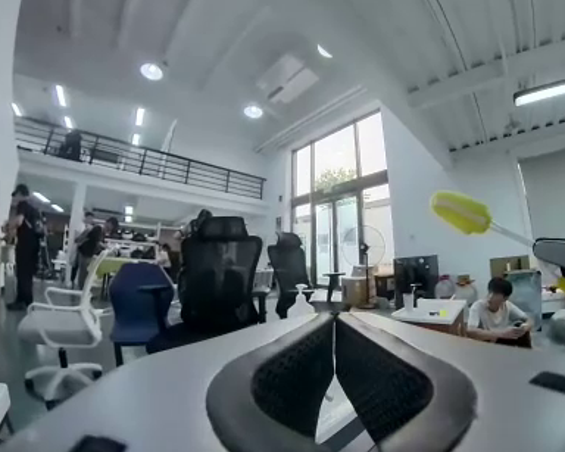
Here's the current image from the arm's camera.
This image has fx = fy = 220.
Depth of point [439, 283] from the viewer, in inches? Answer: Somewhere near 105.3 in.
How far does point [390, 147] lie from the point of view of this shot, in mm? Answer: The depth is 4073 mm.
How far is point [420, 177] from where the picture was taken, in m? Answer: The depth is 3.544 m.
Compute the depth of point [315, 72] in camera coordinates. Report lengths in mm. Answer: Roughly 4581 mm from the viewpoint.
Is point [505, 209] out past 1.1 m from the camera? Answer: yes
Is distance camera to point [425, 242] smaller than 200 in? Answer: yes
